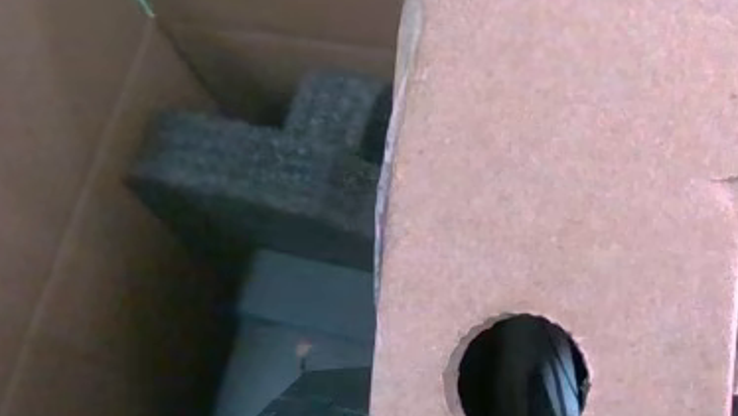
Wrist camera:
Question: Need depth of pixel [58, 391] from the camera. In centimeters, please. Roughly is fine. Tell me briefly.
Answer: Pixel [58, 391] is at a depth of 43cm.

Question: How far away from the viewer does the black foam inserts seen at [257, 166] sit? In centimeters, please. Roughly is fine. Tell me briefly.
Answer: In this image, the depth of the black foam inserts seen at [257, 166] is roughly 43cm.

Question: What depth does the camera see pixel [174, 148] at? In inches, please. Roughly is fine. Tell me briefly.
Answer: The depth of pixel [174, 148] is 18in.

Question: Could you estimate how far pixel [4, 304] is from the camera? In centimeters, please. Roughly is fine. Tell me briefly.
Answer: From the viewpoint of this photo, pixel [4, 304] is 39cm away.

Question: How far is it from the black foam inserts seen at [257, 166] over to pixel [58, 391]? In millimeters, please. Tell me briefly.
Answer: The distance separating the black foam inserts seen at [257, 166] and pixel [58, 391] is roughly 147mm.

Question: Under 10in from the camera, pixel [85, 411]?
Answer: No

